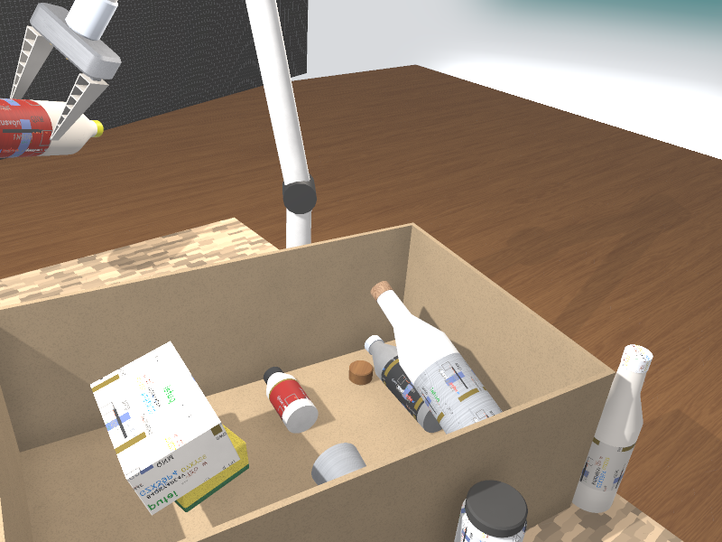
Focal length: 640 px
In this image, the depth of the box located at (162,427) is roughly 26 inches.
Between the bottle located at (615,434) and the cylinder located at (360,372), the nearer to the camera turns out to be the bottle.
The segment joining the box located at (162,427) and the point at (113,366) has a length of 9 inches.
The distance of the bottle located at (615,434) from the cylinder located at (360,372) is about 15 inches.
The estimated depth of the point at (284,271) from the camera is 36 inches.
Of the pair the point at (512,440) and the point at (628,483), the one farther out is the point at (628,483).
